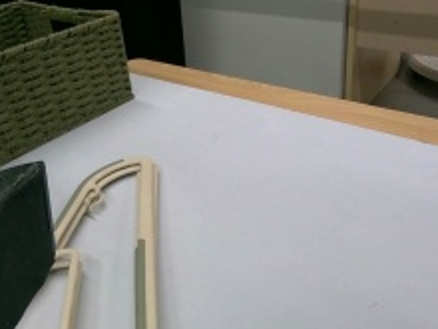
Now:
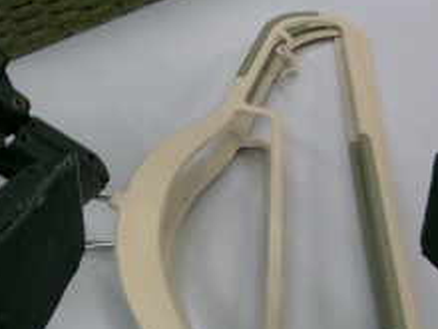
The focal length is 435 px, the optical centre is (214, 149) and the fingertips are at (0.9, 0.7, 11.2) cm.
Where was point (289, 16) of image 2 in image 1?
[100, 170]
